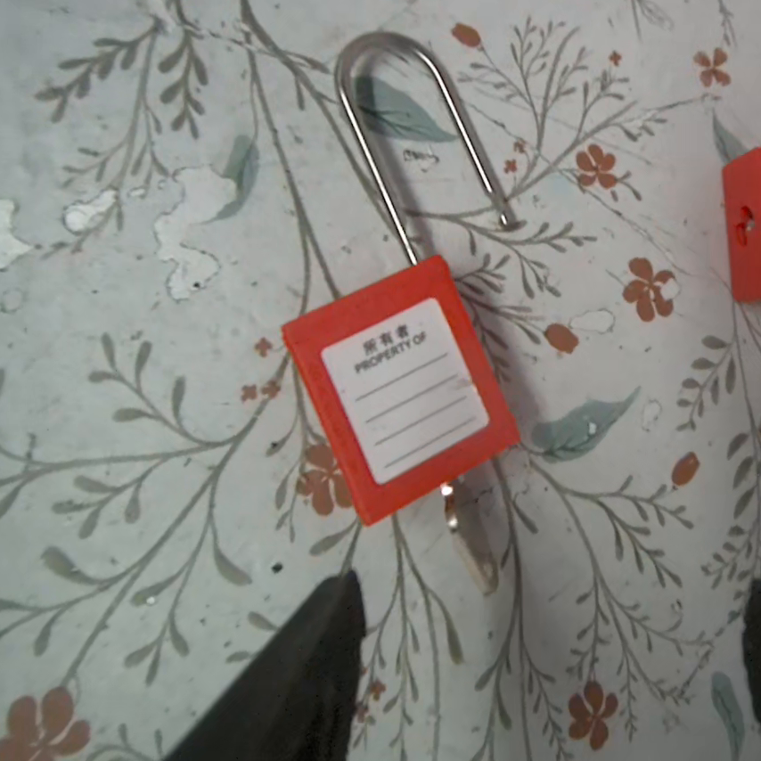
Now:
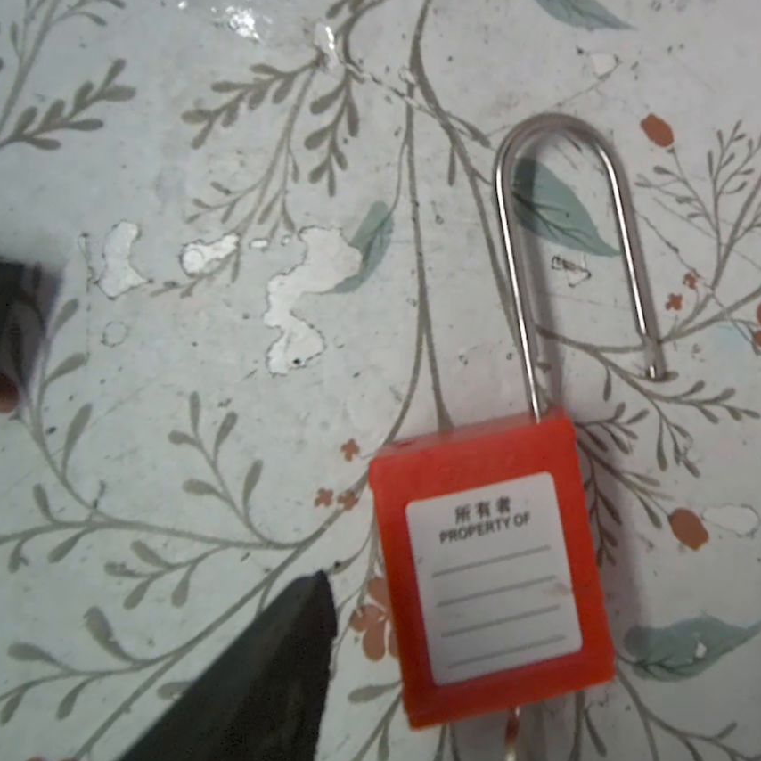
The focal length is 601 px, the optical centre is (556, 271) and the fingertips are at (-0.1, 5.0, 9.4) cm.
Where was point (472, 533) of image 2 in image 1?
[382, 359]
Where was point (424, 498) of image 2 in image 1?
[334, 342]
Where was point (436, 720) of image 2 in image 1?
[385, 513]
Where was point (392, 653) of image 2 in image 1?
[340, 503]
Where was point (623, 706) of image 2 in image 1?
[541, 488]
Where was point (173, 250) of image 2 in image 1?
[54, 215]
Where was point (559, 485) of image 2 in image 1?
[444, 305]
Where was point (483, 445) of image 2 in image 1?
[374, 290]
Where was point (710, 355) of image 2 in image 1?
[548, 201]
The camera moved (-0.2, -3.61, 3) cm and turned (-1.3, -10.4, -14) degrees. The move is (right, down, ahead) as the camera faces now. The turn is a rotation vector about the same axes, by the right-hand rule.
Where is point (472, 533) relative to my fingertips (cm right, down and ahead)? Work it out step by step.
Match in image 1: (382, 359)
Lens distortion: small
Corrected for the turn = (382, 359) rotated by (1.3, 10.4, 14) degrees = (481, 312)
Shift in y = 312 - 533 = -221 px
Pixels from centre = 312 - 271 = 41 px
Depth = (focal length * move down - pixels from centre * move ahead) / shift = (601 * (-3.61) - 41 * 3) / (-221) = (-2169.61 - 123) / (-221) = -2292.61 / (-221) = 10.4 cm
Right of the camera: about -1.4 cm
Down from the camera: about 4.3 cm
Offset = (right, down, depth) - fingertips = (-1.4, 4.3, 10.4) - (-0.1, 5.0, 9.4) = (-1.3, -0.7, 1.0) cm
Between the fingers? maybe
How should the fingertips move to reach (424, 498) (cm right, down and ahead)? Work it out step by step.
Match in image 1: (334, 342)
Lens distortion: small
Corrected for the turn = (334, 342) rotated by (1.3, 10.4, 14) degrees = (442, 285)
Shift in y = 285 - 498 = -213 px
Pixels from centre = 285 - 271 = 14 px
Depth = (focal length * move down - pixels from centre * move ahead) / shift = (601 * (-3.61) - 14 * 3) / (-213) = (-2169.61 - 42) / (-213) = -2211.61 / (-213) = 10.4 cm
Right of the camera: about -2.3 cm
Down from the camera: about 3.7 cm
Offset = (right, down, depth) - fingertips = (-2.3, 3.7, 10.4) - (-0.1, 5.0, 9.4) = (-2.2, -1.3, 1.0) cm
Between the fingers? maybe
